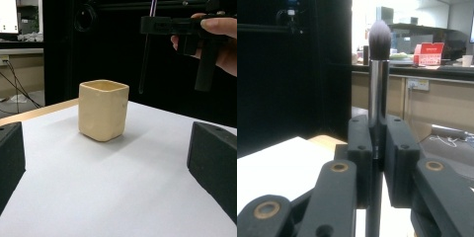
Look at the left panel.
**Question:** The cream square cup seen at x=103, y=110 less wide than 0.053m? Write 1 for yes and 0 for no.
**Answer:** 0

